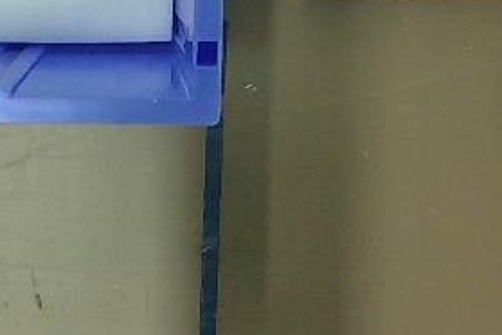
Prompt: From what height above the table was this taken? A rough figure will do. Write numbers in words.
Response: Eighteen inches.

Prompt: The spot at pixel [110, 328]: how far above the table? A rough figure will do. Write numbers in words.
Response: Zero inches.

